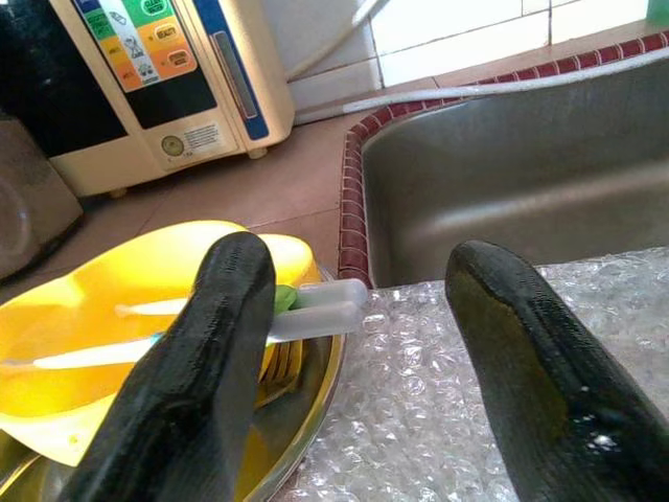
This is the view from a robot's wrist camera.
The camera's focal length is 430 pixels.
- Depth-wise, which is further back, the point at (335, 253) or the metal dish near (315, 397)?
[1] the point at (335, 253)
[2] the metal dish near (315, 397)
- 1
- Depth-wise, which is further back, the point at (201, 351) or the point at (402, 425)?
[1] the point at (201, 351)
[2] the point at (402, 425)
- 2
- Depth-wise, which is further back, the point at (38, 118) or the point at (464, 188)?
[1] the point at (464, 188)
[2] the point at (38, 118)
- 1
- From the point at (464, 188), how far is the metal dish near (315, 397)?
[1] 384 mm
[2] 237 mm
- 1
- Looking at this photo, what's the depth of the point at (372, 180)?
[1] 584 mm
[2] 398 mm
- 2
- Please tell me the depth of the point at (222, 187) as seen from the camera.
[1] 816 mm
[2] 179 mm
[3] 84 mm
[4] 382 mm
- 4
